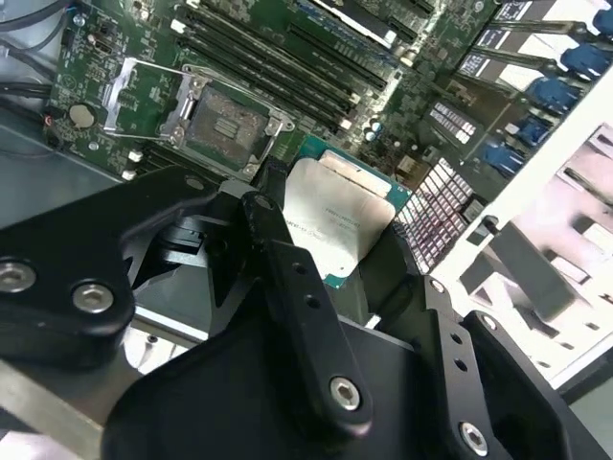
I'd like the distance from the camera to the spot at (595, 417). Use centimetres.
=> Approximately 163.7 centimetres.
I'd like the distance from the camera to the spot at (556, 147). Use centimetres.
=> Approximately 18.6 centimetres.
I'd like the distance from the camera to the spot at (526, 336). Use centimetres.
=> Approximately 47.7 centimetres.
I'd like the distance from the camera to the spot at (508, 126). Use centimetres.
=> Approximately 22.1 centimetres.
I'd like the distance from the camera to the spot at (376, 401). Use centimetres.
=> Approximately 7.3 centimetres.
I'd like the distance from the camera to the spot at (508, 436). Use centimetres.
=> Approximately 9.2 centimetres.
